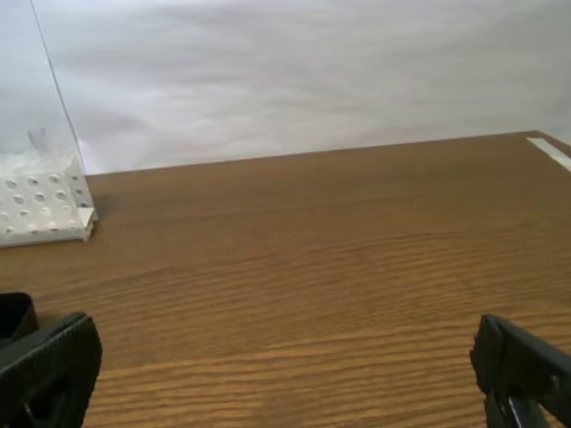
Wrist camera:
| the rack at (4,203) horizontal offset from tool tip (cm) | left by 30.9 |
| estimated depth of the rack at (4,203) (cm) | 41.7 |
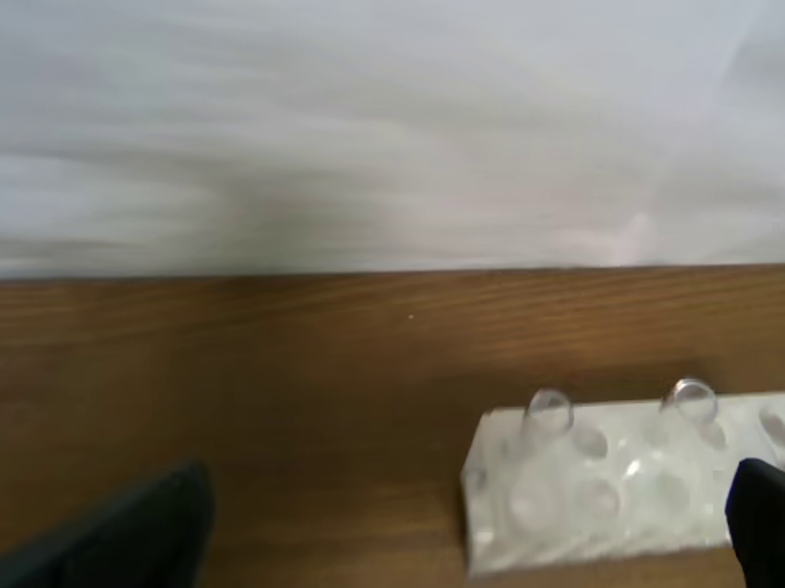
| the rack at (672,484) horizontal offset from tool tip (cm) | right by 7.9 |
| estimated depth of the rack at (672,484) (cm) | 21.7 |
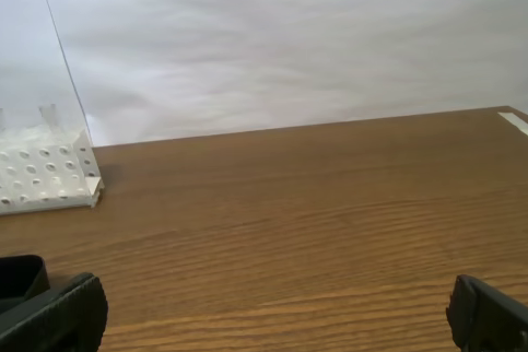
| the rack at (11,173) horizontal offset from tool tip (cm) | left by 31.6 |
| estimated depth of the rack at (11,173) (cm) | 41.6 |
